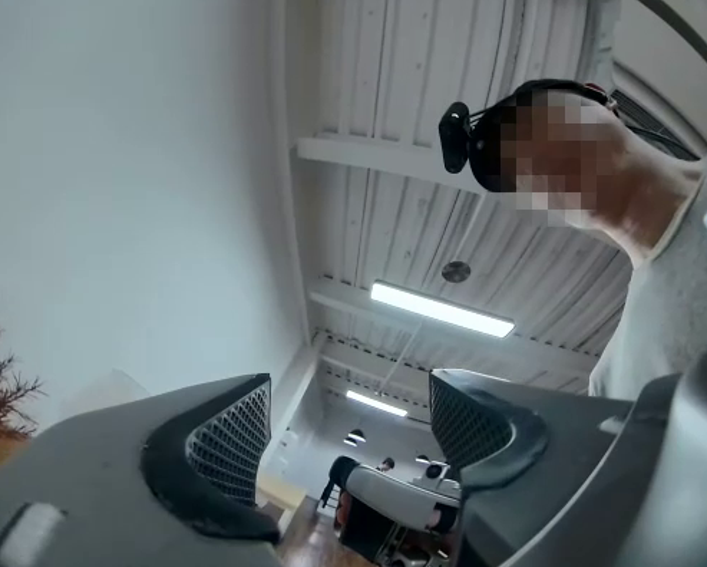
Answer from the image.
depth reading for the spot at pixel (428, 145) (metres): 1.3
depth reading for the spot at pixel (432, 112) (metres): 1.1
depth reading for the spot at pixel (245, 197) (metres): 1.3
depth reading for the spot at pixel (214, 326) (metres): 1.4
